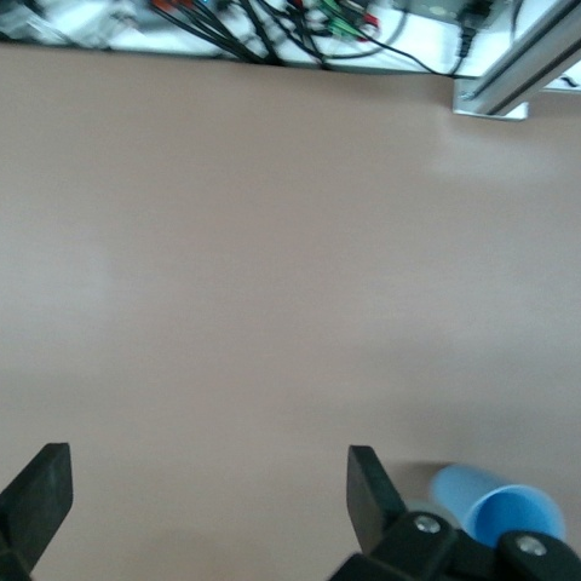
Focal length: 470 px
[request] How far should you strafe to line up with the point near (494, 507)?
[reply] 10.1 inches right.
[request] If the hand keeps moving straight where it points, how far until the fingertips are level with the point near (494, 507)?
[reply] 10.7 inches.
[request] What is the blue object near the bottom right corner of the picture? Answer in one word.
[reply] Cup
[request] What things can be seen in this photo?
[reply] Gripper fingers, a blue cup, cables, a metal bar and a plain beige surface
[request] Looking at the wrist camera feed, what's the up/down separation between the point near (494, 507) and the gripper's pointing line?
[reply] 6.6 inches down.
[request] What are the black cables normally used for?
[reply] They carry electrical power or signals between devices.
